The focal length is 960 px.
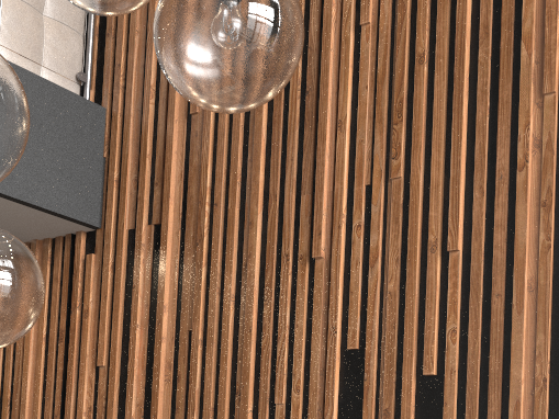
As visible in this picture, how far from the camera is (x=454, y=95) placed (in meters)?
3.80

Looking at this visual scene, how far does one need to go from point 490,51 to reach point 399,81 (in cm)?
36

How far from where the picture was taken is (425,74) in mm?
3926

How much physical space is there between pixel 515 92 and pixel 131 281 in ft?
6.38

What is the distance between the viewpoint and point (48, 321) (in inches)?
192

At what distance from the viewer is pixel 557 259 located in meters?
3.42

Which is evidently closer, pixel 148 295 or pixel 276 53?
pixel 276 53

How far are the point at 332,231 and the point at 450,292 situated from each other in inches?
24.4

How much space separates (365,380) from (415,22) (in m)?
1.41

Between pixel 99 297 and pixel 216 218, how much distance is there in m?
0.79

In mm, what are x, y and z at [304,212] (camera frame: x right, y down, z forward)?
(104, 15, 4089)

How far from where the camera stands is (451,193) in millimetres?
3690

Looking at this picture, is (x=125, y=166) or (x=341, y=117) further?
(x=125, y=166)

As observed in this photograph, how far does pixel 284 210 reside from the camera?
13.6ft

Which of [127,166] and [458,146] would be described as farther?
[127,166]

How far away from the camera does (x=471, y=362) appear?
347 centimetres

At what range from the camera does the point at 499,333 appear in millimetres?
3439

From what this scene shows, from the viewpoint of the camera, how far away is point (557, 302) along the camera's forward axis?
11.1 feet

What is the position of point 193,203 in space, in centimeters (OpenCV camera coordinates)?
(-39, -3, 448)

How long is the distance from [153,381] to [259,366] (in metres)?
0.58

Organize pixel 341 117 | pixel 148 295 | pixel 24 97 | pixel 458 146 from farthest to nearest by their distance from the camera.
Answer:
pixel 148 295
pixel 341 117
pixel 458 146
pixel 24 97

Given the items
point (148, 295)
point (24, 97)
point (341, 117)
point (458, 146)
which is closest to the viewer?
point (24, 97)

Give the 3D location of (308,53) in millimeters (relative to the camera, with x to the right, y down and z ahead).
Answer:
(115, -633, 4304)
